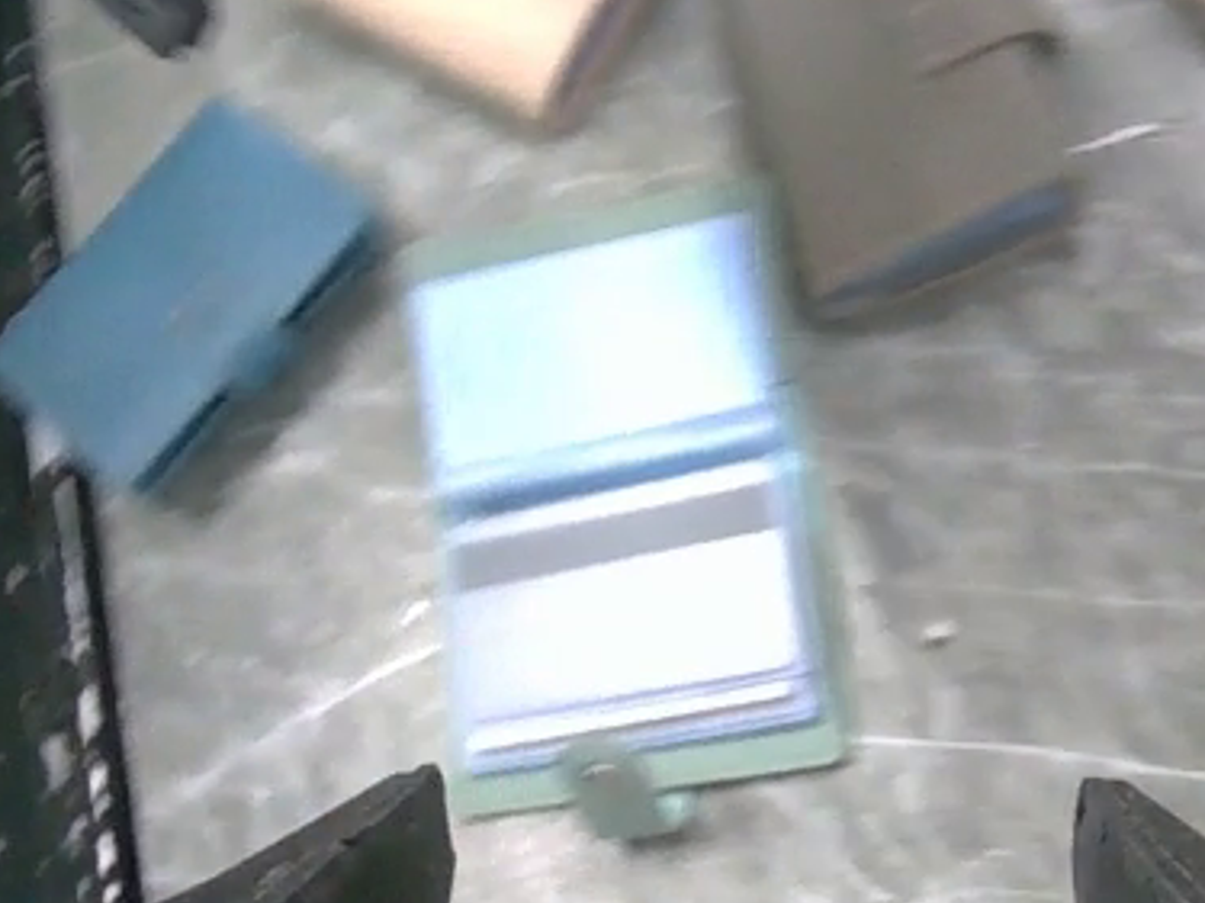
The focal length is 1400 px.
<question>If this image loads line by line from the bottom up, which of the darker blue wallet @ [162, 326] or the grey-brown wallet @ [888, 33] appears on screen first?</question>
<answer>the darker blue wallet</answer>
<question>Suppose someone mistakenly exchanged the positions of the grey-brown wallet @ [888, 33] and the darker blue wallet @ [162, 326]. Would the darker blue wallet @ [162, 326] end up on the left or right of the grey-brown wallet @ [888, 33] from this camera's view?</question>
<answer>right</answer>
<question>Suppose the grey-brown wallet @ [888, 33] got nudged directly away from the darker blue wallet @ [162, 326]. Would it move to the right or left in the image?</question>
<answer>right</answer>
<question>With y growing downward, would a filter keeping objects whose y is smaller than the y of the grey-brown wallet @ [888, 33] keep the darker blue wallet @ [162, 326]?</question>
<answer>no</answer>
